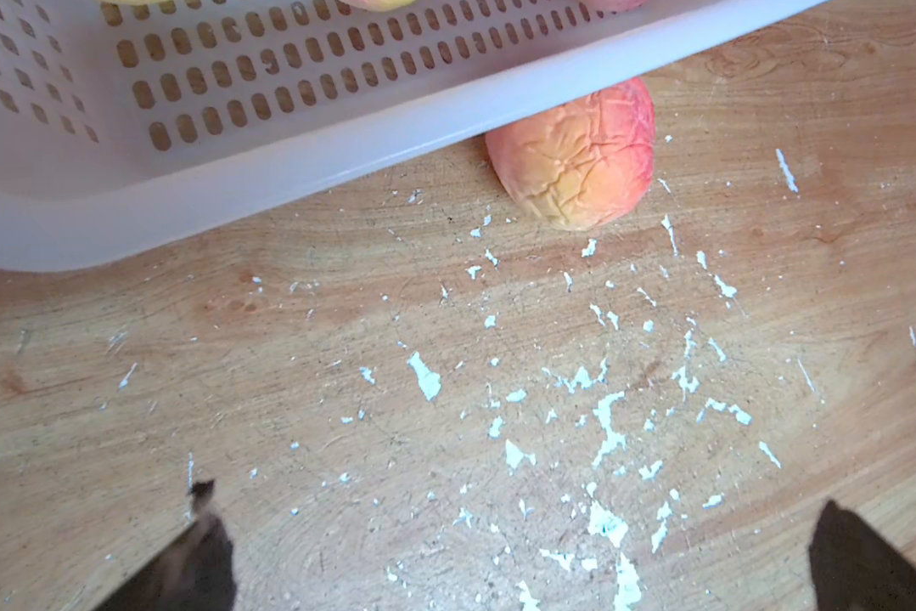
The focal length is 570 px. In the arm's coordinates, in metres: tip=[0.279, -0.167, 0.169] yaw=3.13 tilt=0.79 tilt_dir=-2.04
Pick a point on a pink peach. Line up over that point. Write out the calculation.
Pink peach: at (570, 157)
Where the gripper would land: (347, 435)
Error right in the picture: about 0.070 m
Error up in the picture: about 0.101 m
Picture right, in the arm's axes = (cos(yaw), sin(yaw)) = (cos(3.13), sin(3.13)) = (-1.000, 0.012)
Picture up, in the arm's axes = (-sin(yaw), cos(yaw)) = (-0.012, -1.000)
Move = error right * picture right + error up * picture up = 0.070 * (-1.000, 0.012) + 0.101 * (-0.012, -1.000) = (-0.071, -0.100) m
Target = tip + move = (0.279, -0.167) + (-0.071, -0.100) = (0.208, -0.267) m
Length of the move = sqrt((-0.071)^2 + (-0.100)^2) = 0.123 m
Lined up before moving (within 0.02 m)? 0.123 >= 0.02, so no
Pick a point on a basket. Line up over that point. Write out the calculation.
Basket: at (48, 128)
Where the gripper would land: (347, 435)
Error right in the picture: about -0.098 m
Error up in the picture: about 0.088 m
Picture right, in the arm's axes = (cos(yaw), sin(yaw)) = (cos(3.13), sin(3.13)) = (-1.000, 0.012)
Picture up, in the arm's axes = (-sin(yaw), cos(yaw)) = (-0.012, -1.000)
Move = error right * picture right + error up * picture up = -0.098 * (-1.000, 0.012) + 0.088 * (-0.012, -1.000) = (0.097, -0.089) m
Target = tip + move = (0.279, -0.167) + (0.097, -0.089) = (0.376, -0.256) m
Length of the move = sqrt(0.097^2 + (-0.089)^2) = 0.132 m
Lined up before moving (within 0.02 m)? 0.132 >= 0.02, so no
